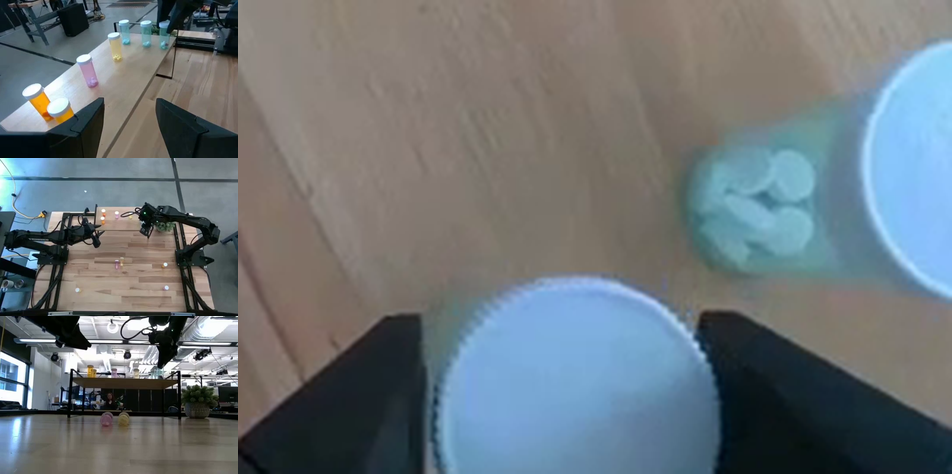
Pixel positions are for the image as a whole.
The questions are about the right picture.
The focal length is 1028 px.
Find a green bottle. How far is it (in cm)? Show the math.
Position in the image: (577, 424)
Endpoints: (430, 434), (717, 412)
Span in the image = √((717 - 430)² + (434 - 412)²) = 288 px
True span ≈ 2.6 cm
Depth = focal length × true span / span in the image = 1028 × 2.6 / 288 = 9.3 cm
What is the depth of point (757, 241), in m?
0.15
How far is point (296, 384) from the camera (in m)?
0.29
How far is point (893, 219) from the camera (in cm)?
9.7
